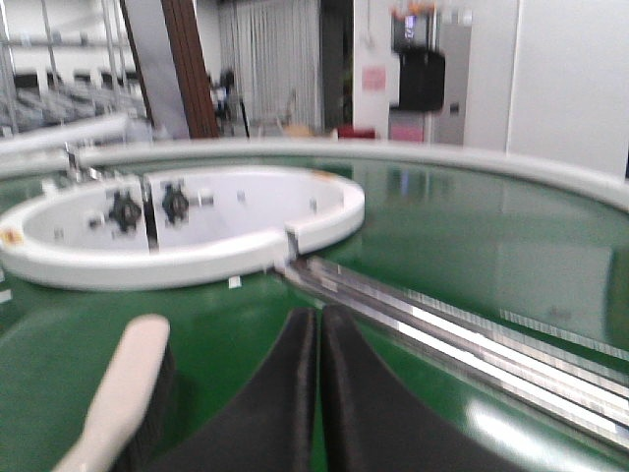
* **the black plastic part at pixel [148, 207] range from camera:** 1.09 m
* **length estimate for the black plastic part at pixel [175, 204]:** 0.09 m
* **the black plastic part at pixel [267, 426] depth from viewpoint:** 0.07 m
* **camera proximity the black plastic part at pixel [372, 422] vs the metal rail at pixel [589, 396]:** the black plastic part
